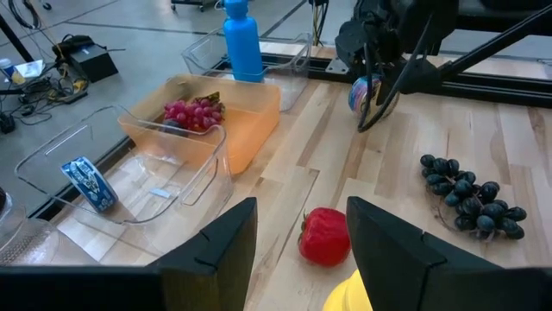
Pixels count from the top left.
Measured left/right from the fingertips, the red fruit at (x=324, y=242) sits 4.0 cm to the right.
In the pointing direction, the distance still to close between the jaws and the red fruit at (x=324, y=242) is 16.0 cm.
Measured in the wrist cam image, the red fruit at (x=324, y=242)'s vertical distance from the end effector's aim line is 13.6 cm down.
